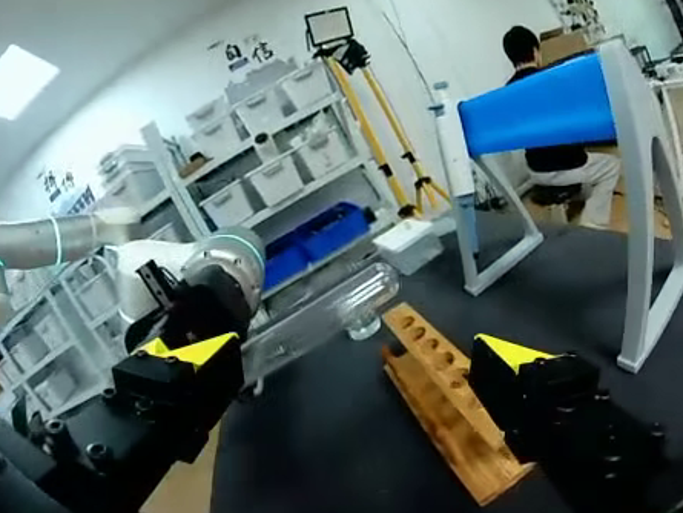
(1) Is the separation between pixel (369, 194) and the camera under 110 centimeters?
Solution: No
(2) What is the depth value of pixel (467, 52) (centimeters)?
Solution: 240.9 centimeters
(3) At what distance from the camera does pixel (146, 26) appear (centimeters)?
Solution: 160.5 centimeters
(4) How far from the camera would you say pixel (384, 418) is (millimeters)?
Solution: 349 millimeters
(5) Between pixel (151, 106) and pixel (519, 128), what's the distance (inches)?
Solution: 104.5 inches
